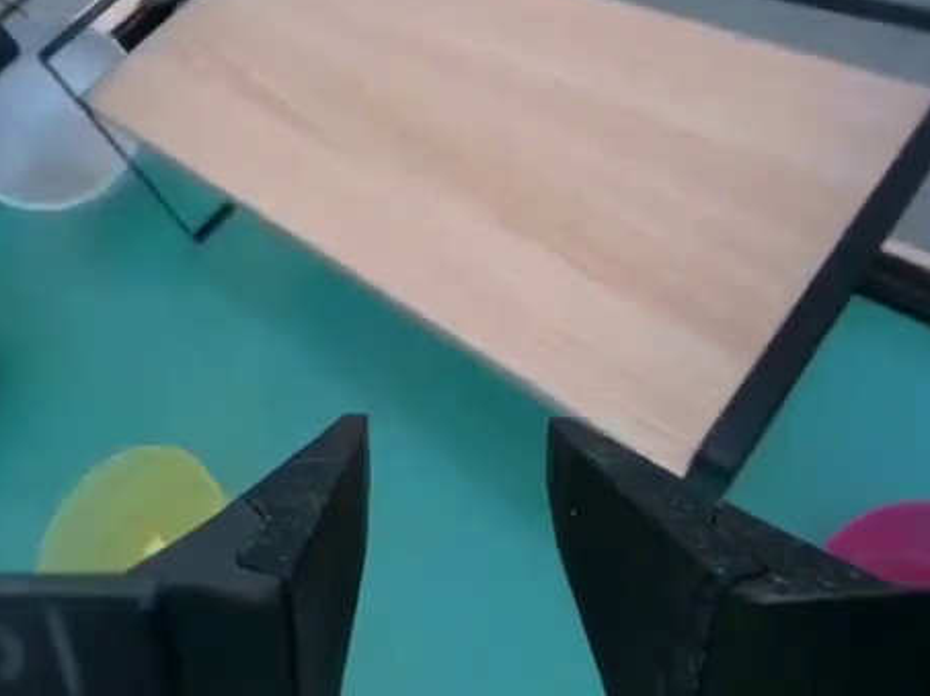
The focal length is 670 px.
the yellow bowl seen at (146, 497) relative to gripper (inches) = 6.5 left, 7.3 down, 9.9 forward
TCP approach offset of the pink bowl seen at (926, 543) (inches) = 6.1
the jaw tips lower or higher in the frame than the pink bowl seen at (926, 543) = higher
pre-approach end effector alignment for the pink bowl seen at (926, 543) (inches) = 9.2 right, 5.7 down
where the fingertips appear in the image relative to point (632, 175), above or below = below
